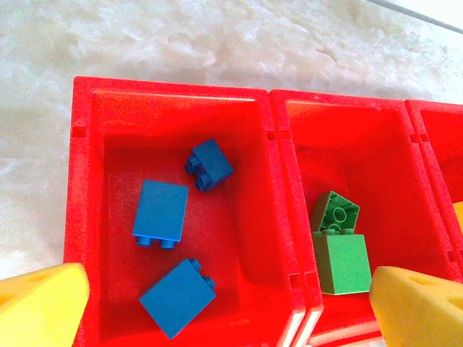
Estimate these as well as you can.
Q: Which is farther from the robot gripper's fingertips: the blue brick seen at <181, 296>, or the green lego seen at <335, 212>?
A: the green lego
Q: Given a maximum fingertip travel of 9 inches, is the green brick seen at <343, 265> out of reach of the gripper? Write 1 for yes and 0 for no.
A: 0
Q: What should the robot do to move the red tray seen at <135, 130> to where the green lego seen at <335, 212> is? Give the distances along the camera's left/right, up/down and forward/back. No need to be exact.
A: 6 inches to the right; 3 inches down; 2 inches forward
